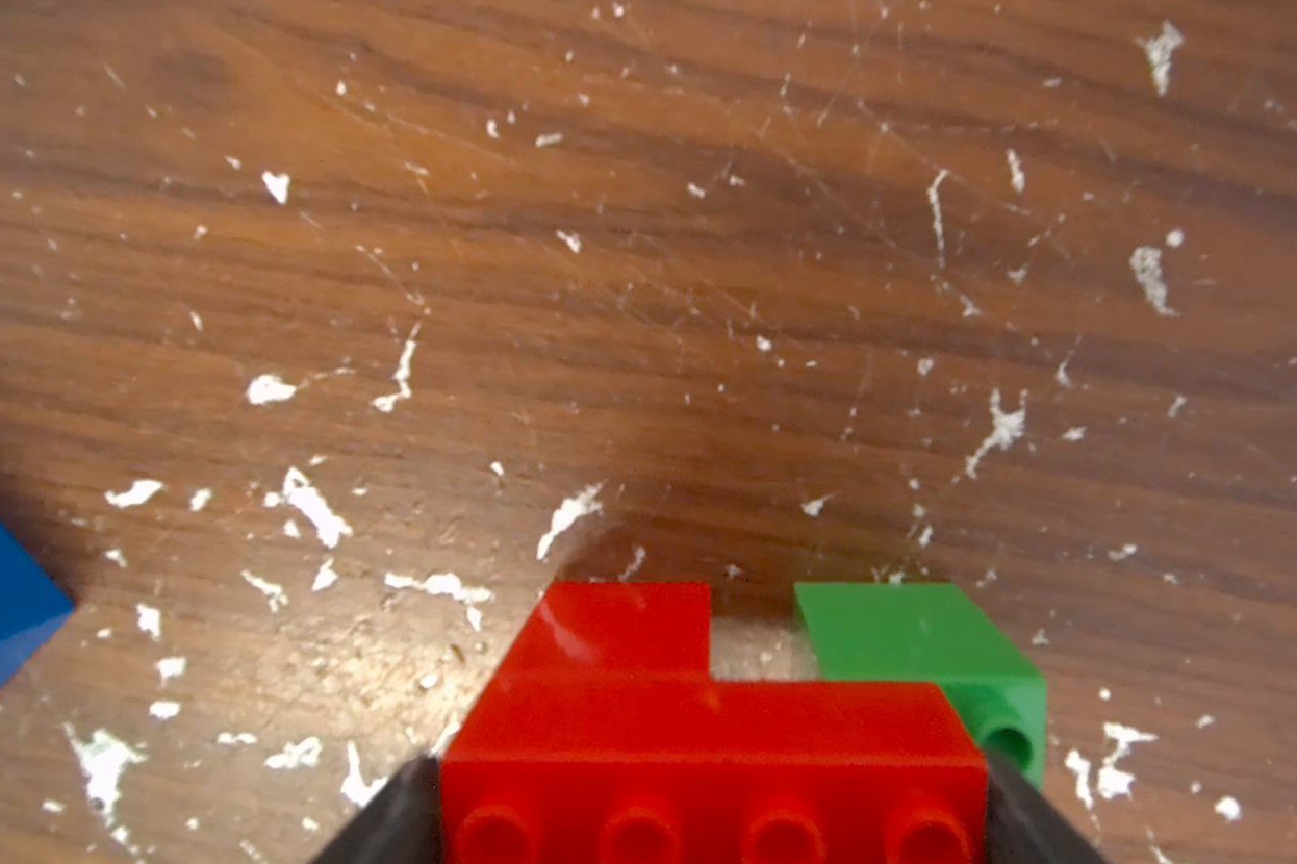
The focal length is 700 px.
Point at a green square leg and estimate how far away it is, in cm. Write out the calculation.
Position in the image: (890, 633)
Opposite edges: (798, 584), (1046, 712)
Size in the image = √((1046 - 798)² + (712 - 584)²) = 279 px
True size ≈ 4.7 cm
Depth = focal length · true size / size in the image = 700 · 4.7 / 279 = 11.8 cm
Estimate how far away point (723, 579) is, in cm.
13.7
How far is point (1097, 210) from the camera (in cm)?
12.9
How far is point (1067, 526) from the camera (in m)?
0.134
